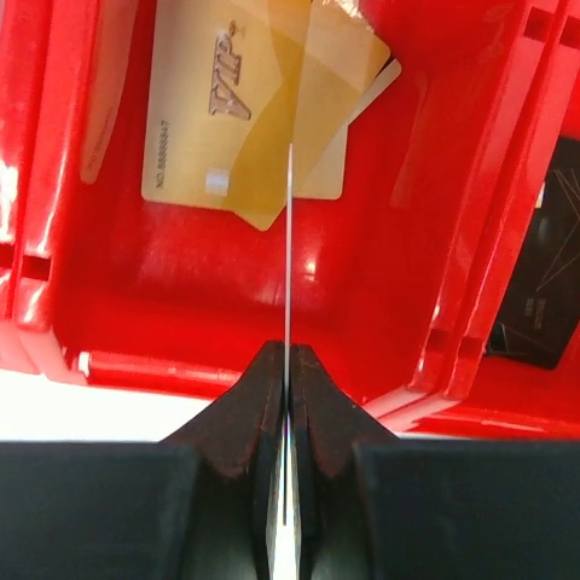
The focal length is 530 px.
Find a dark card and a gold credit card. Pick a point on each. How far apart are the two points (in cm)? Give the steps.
Dark card: pixel (579, 222), depth: about 23.5 cm
Gold credit card: pixel (255, 61), depth: about 19.6 cm
Offset in the image plane: about 15.4 cm
Depth offset = 23.5 - 19.6 = 3.9 cm
Straight-line distance = sqrt(offset in the image plane^2 + depth offset^2) = sqrt(15.4^2 + 3.9^2) = 15.9 cm
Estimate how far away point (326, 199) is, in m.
0.216
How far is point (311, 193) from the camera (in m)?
0.212
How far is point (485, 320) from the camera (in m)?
0.153
